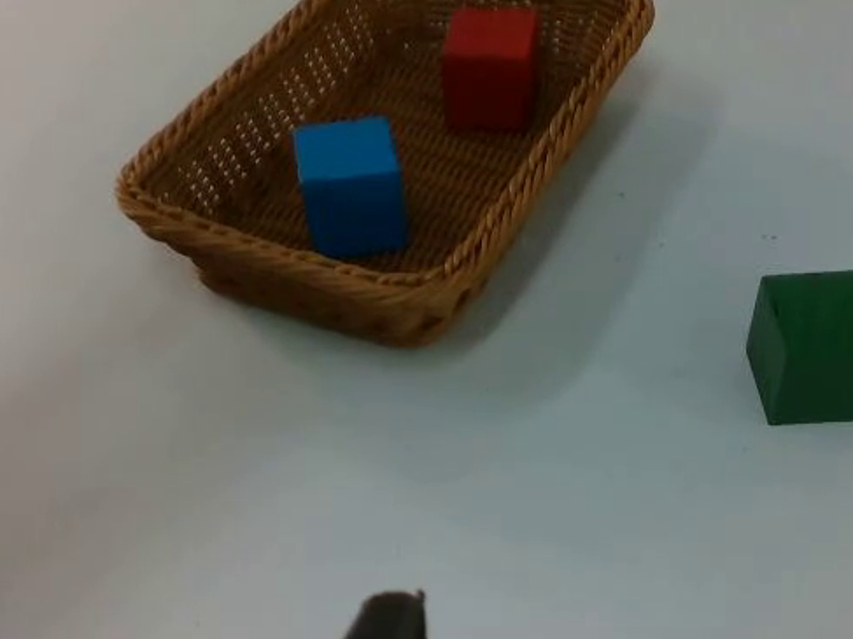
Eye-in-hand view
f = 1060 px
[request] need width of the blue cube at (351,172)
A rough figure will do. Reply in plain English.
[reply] The width of the blue cube at (351,172) is 2 in.
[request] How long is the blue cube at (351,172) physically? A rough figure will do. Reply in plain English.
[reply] A ruler laid along the blue cube at (351,172) would read about 3 in.
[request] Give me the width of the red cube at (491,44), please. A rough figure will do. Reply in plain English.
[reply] A grasp on the red cube at (491,44) requires a jaw opening of about 2 in.
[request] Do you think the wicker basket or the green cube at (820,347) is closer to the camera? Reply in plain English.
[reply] Between the wicker basket and the green cube at (820,347), the one more in the foreground is the green cube.
